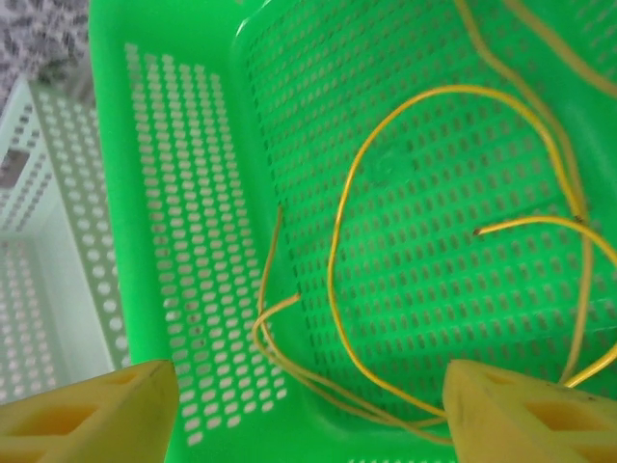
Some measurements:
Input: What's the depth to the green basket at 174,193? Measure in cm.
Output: 23.1 cm.
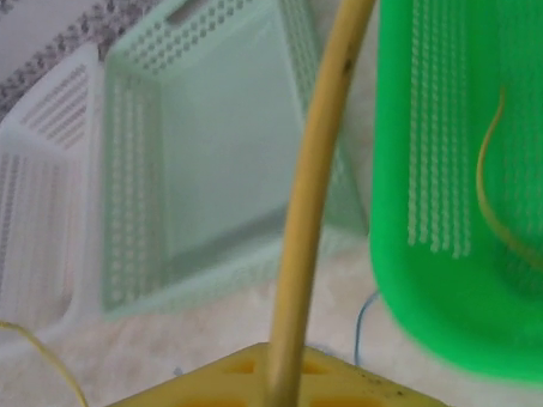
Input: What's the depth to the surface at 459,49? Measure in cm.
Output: 33.0 cm.
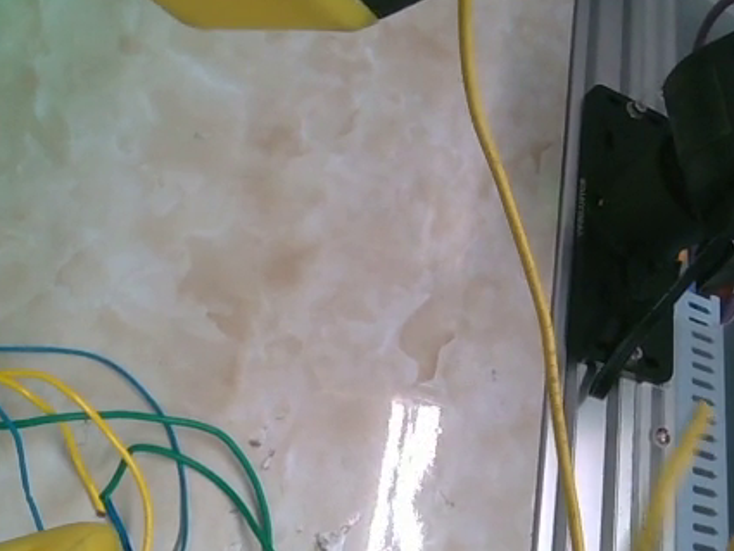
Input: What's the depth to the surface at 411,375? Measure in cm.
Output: 33.6 cm.
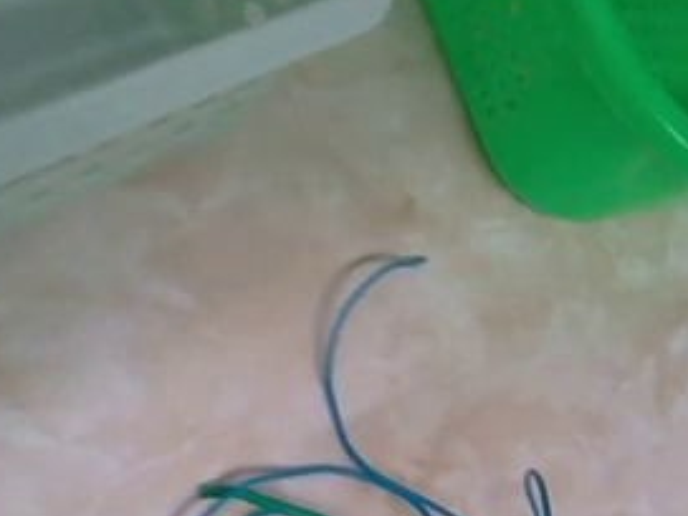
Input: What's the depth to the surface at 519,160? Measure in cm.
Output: 32.3 cm.
